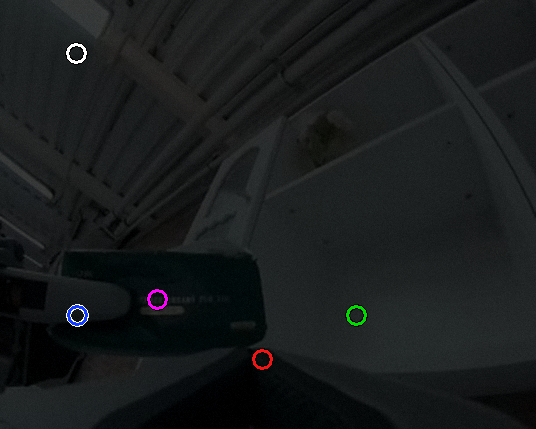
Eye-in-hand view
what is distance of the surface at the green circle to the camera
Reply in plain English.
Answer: I'd estimate 0.518 m.
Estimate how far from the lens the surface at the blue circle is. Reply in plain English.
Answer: The camera is 0.145 m from the surface at the blue circle.
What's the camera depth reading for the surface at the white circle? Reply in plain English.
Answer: It's about 1.767 m away.
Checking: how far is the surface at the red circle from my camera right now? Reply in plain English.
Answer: I'd say 0.098 m.
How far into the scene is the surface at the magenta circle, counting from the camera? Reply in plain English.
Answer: Around 0.179 m.
